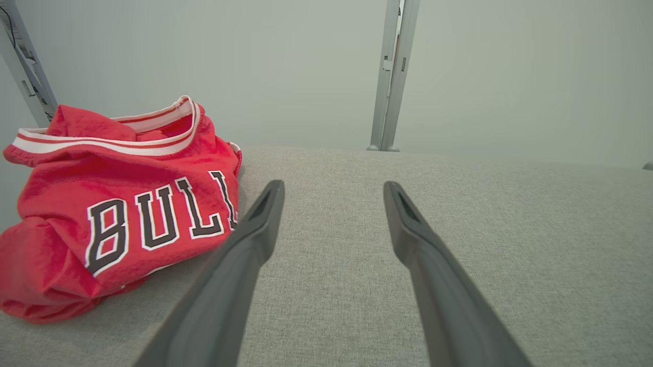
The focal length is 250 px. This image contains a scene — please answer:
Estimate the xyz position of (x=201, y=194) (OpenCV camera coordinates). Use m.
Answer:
(-0.110, 0.017, 0.219)

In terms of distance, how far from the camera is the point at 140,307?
0.639 ft

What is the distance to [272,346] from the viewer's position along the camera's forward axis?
0.575 ft

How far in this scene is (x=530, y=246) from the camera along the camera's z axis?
0.827 ft

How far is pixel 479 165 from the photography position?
16.13 inches

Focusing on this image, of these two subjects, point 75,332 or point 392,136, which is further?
point 392,136

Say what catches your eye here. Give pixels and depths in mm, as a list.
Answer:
- garment [118,204]: 188 mm

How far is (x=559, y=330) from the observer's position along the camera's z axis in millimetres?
183

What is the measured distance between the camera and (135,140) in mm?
238

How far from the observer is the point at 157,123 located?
0.286 meters

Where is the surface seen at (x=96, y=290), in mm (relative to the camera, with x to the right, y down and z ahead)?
(-147, 75, 152)

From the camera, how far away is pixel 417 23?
61.5cm

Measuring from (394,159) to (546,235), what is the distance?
222mm

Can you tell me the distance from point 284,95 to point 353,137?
0.243m

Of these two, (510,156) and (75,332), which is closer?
(75,332)

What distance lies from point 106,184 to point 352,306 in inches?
8.90

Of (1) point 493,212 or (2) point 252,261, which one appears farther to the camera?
(1) point 493,212

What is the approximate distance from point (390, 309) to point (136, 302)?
0.208m
